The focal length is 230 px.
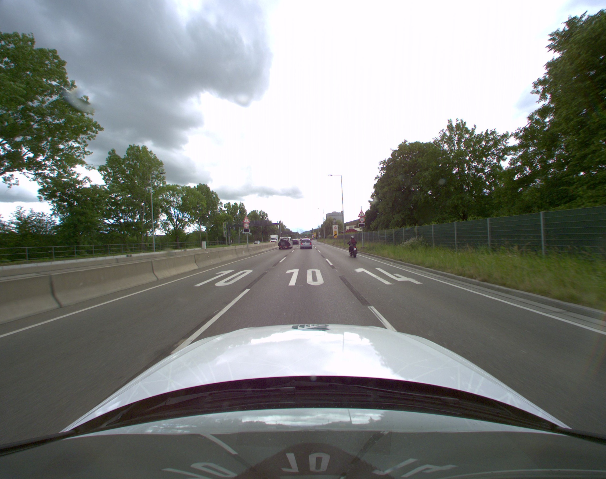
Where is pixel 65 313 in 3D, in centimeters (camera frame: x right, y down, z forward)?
(-519, 160, 487)

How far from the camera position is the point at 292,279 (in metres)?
8.34

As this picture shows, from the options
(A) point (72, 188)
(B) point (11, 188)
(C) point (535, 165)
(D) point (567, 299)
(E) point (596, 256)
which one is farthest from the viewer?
(A) point (72, 188)

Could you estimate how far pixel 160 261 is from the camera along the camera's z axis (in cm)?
955

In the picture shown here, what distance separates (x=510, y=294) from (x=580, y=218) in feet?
14.6

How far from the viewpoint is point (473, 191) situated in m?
27.1

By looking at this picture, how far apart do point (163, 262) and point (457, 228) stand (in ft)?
51.1

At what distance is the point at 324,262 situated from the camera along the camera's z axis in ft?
46.8

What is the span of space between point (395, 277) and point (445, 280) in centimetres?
159

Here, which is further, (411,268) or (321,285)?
(411,268)

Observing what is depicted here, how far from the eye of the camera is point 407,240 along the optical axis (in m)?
18.4

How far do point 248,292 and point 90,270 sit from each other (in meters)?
4.48

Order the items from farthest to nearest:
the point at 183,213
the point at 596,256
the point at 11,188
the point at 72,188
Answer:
the point at 183,213, the point at 72,188, the point at 11,188, the point at 596,256

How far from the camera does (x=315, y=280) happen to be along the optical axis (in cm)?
823

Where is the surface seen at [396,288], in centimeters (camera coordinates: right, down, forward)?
(263, 146, 670)

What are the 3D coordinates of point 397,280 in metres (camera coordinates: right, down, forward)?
(3.12, 1.46, 7.86)

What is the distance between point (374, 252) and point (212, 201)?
52.7 meters

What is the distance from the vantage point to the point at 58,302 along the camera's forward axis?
5.35 meters

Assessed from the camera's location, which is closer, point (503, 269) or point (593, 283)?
point (593, 283)

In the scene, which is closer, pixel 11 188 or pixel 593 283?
pixel 593 283

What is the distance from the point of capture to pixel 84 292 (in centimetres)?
605

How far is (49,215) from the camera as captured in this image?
24557mm

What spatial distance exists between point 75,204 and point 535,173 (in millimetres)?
44665
